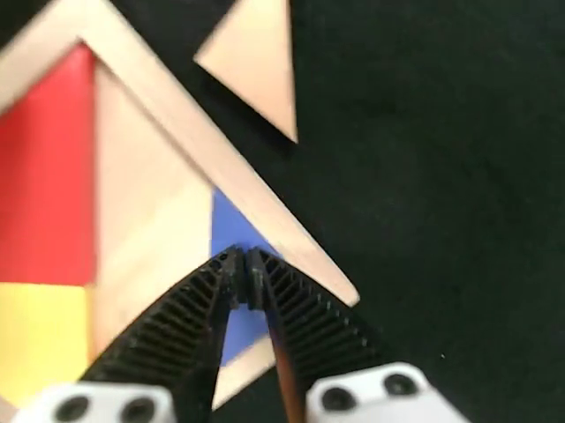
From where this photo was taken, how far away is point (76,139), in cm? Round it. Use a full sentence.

Point (76,139) appears at a camera distance of 11 cm.

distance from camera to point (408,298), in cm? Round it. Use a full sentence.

Seen from the camera, point (408,298) lies at a depth of 14 cm.

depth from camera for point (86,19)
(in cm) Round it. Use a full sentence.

Point (86,19) sits 11 cm from the camera.

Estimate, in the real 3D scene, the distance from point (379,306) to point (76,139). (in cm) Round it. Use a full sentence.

Measured point to point, point (379,306) and point (76,139) are 11 cm apart.

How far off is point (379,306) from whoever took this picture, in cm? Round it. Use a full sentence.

Seen from the camera, point (379,306) lies at a depth of 14 cm.

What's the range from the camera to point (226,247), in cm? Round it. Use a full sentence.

Along the camera's viewing axis, point (226,247) is 13 cm out.

